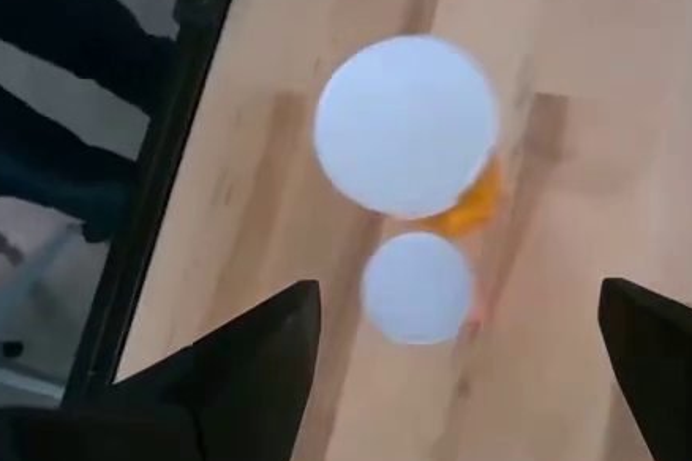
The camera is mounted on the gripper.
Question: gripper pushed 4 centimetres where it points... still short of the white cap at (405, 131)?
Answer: No

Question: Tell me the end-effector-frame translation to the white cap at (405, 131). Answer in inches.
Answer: Left by 0.5 inches, up by 1.3 inches, forward by 0.7 inches

